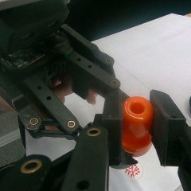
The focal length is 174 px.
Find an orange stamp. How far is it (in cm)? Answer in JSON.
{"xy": [136, 126], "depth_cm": 8.2}
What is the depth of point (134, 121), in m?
0.081
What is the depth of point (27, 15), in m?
0.091
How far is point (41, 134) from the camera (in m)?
0.110
